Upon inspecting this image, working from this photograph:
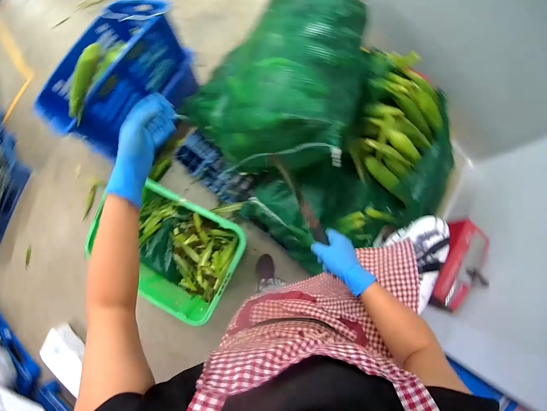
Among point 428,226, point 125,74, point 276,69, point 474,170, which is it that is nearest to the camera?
point 428,226

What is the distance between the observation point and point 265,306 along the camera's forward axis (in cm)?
57.1

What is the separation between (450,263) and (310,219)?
772 mm

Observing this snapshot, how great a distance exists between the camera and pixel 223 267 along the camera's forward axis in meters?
1.173

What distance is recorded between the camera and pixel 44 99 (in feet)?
2.578

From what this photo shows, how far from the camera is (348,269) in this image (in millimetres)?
441

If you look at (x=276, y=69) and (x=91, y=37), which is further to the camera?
(x=91, y=37)

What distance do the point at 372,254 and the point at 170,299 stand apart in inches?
34.71

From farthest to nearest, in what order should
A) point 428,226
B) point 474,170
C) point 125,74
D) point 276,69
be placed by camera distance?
point 474,170 > point 125,74 > point 276,69 > point 428,226

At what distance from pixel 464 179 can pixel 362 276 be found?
1465 mm

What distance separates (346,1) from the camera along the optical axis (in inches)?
24.44

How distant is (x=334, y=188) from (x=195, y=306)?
0.797m

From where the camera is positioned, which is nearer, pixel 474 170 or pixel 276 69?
pixel 276 69

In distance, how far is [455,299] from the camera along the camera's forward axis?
0.833 m

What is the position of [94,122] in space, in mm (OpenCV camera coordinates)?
(-679, -319, 778)

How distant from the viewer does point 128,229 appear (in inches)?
12.54

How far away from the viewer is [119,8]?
80.3 cm

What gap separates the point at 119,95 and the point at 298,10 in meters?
0.749

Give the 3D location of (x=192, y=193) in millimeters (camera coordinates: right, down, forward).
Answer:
(-449, -68, 1393)

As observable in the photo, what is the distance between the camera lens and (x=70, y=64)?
0.817 meters

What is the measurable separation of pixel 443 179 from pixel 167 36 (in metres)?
1.347

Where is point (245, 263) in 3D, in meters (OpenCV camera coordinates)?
(-0.148, 0.306, 1.341)
